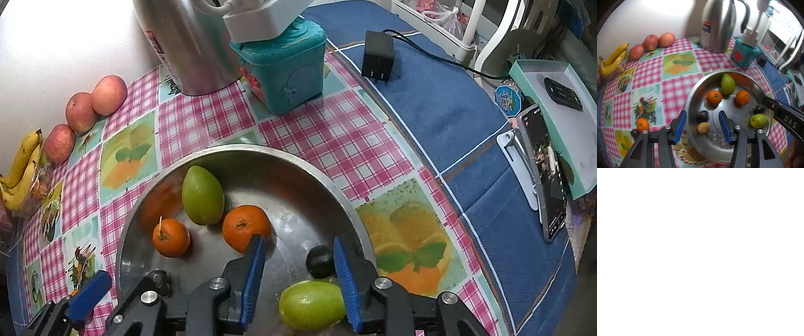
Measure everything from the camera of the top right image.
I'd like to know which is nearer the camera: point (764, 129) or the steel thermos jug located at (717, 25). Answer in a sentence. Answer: Looking at point (764, 129) and the steel thermos jug located at (717, 25), the camera sits closer to point (764, 129).
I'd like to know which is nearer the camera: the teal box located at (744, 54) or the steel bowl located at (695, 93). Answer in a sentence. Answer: Looking at the teal box located at (744, 54) and the steel bowl located at (695, 93), the camera sits closer to the steel bowl.
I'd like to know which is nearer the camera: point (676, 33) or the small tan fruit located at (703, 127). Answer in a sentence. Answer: Looking at point (676, 33) and the small tan fruit located at (703, 127), the camera sits closer to the small tan fruit located at (703, 127).
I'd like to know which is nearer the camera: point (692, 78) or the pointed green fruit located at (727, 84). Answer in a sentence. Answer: Looking at point (692, 78) and the pointed green fruit located at (727, 84), the camera sits closer to the pointed green fruit located at (727, 84).
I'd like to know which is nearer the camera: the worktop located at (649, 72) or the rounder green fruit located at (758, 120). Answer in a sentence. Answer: Looking at the worktop located at (649, 72) and the rounder green fruit located at (758, 120), the camera sits closer to the rounder green fruit.
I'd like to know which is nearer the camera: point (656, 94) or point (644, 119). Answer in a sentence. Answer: Looking at point (656, 94) and point (644, 119), the camera sits closer to point (644, 119).
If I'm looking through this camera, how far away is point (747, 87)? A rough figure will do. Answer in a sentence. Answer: Point (747, 87) is at a depth of 212mm.
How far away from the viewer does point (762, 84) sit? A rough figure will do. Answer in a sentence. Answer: The distance from the camera to point (762, 84) comes out to 237mm.
